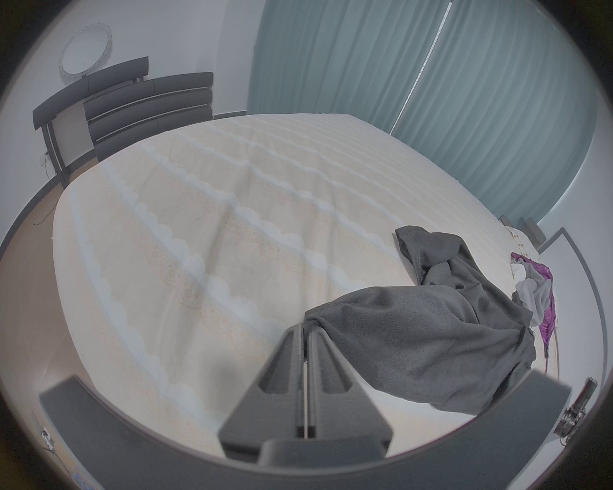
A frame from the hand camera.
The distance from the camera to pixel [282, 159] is 26.4 centimeters.
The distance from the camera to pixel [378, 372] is 9.6 centimeters.
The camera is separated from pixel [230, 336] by 9.9 centimeters.
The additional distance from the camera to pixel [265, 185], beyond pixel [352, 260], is 3.6 centimeters.
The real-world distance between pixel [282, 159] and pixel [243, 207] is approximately 14.2 centimeters.
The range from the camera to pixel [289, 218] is 18.3 centimeters.
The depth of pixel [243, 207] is 17.3 centimeters.
